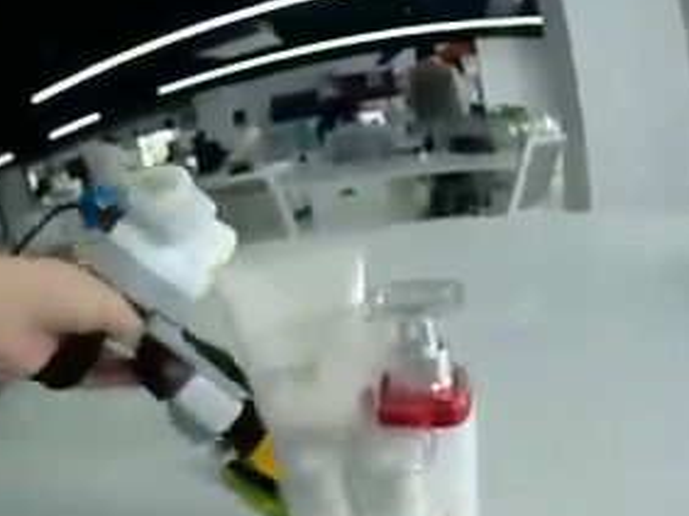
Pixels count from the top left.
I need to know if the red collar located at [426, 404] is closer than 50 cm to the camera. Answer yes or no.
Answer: yes
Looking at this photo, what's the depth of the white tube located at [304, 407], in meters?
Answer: about 0.207 m
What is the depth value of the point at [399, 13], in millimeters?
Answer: about 4335 mm
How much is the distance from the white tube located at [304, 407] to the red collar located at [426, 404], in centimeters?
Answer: about 5.1 cm
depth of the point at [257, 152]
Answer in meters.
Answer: about 4.764 m
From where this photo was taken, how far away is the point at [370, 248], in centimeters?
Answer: about 105.3 cm
